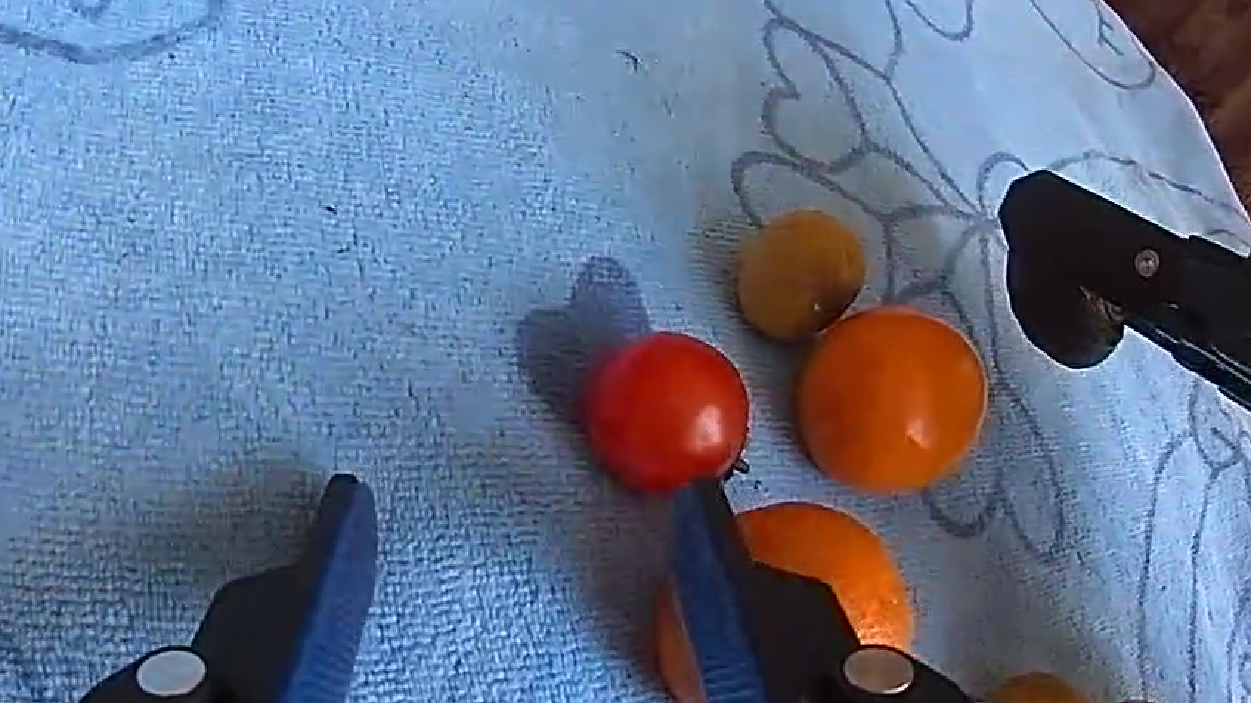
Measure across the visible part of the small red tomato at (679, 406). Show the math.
True span ≈ 2.7 cm
Edges: (587, 430), (746, 390)
Span in the image = √((746 - 587)² + (430 - 390)²) = 164 px
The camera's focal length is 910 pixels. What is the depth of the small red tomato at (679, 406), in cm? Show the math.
Distance = focal length × true span / span in the image = 910 × 2.7 / 164 = 15.0 cm
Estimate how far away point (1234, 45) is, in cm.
84.0
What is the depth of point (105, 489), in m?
0.113
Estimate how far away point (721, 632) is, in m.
0.087
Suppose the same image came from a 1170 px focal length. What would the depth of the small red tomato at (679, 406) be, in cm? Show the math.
Distance = focal length × true span / span in the image = 1170 × 2.7 / 164 = 19.3 cm
